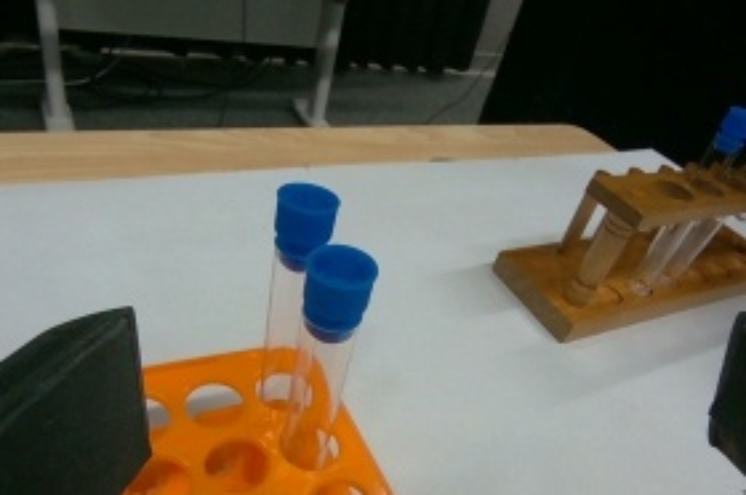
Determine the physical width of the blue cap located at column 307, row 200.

0.6 inches

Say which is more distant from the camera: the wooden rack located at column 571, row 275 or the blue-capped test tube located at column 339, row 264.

the wooden rack

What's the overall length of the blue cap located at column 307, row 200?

0.9 inches

